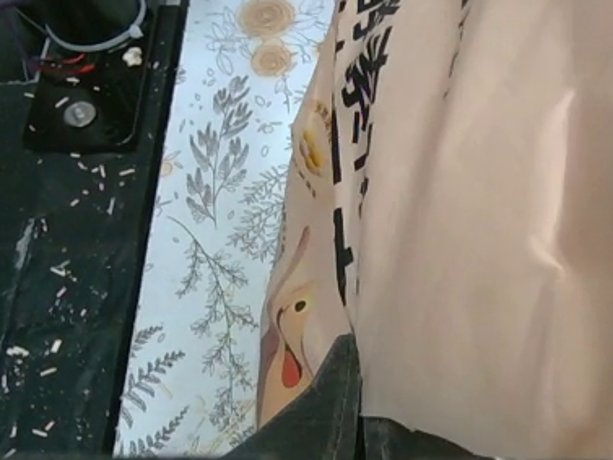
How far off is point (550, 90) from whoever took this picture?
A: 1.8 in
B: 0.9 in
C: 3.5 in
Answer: C
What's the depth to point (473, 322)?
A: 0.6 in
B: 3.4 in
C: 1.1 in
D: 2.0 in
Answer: B
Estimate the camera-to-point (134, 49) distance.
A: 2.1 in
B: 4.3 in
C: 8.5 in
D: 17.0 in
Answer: D
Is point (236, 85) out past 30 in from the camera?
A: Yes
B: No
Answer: B
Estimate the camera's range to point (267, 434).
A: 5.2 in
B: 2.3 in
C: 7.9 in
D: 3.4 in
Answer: D
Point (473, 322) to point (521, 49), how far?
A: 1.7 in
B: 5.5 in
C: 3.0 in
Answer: A
